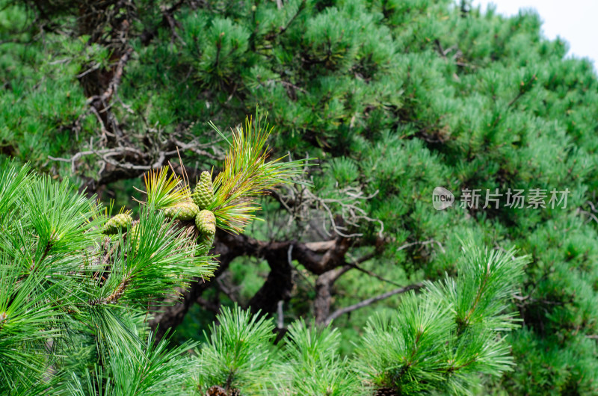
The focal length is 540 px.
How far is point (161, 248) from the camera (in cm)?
78.0
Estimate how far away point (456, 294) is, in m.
1.15
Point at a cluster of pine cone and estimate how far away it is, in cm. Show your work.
Location: (180, 213)
Edge pixels: (104, 229), (208, 207)
Size in pixels = √((208 − 104)² + (229 − 207)²) = 106 px
Actual size ≈ 16.6 cm
Depth = focal length × actual size / size in pixels = 540 × 16.6 / 106 = 84.6 cm
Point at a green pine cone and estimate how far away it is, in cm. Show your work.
Location: (203, 191)
Edge pixels: (202, 208), (205, 171)
Size in pixels = √((205 − 202)² + (208 − 171)²) = 37 px
Actual size ≈ 6.0 cm
Depth = focal length × actual size / size in pixels = 540 × 6.0 / 37 = 87.6 cm
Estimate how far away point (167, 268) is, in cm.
76.5
